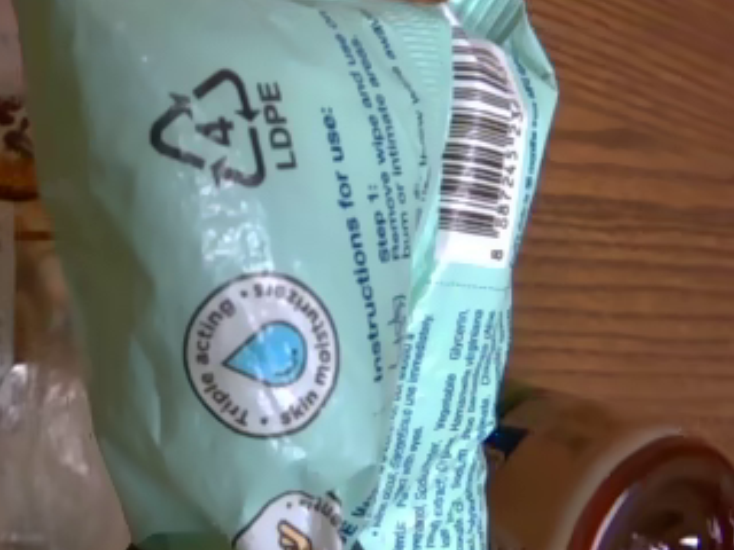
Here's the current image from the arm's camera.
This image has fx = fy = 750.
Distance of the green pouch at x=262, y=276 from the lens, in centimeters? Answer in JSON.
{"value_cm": 6.6}
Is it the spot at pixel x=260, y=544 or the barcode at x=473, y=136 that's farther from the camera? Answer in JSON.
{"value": "barcode at x=473, y=136"}
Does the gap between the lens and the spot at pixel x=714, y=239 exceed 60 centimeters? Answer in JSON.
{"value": false}
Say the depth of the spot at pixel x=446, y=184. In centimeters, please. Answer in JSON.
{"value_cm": 10.5}
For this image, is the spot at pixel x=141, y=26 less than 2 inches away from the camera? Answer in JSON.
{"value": false}
